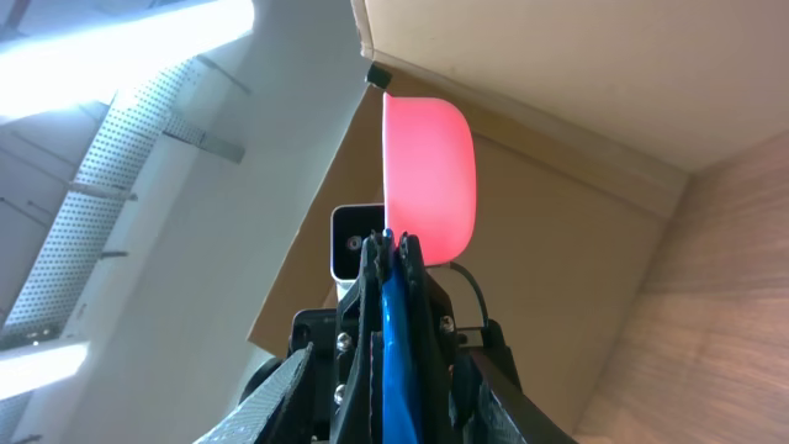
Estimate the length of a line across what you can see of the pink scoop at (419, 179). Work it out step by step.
Physical span ~ 3.2 cm
Opposite edges: (384, 179), (475, 179)
Span in pixels = 475 - 384 = 91 px
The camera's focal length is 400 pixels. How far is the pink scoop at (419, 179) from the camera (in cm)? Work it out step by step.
Depth = focal length * physical span / span in pixels = 400 * 3.2 / 91 = 14.1 cm
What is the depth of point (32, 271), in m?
1.531
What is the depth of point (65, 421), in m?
2.148
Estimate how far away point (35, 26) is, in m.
1.323
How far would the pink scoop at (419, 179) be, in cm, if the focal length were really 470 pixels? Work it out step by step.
Depth = focal length * physical span / span in pixels = 470 * 3.2 / 91 = 16.5 cm
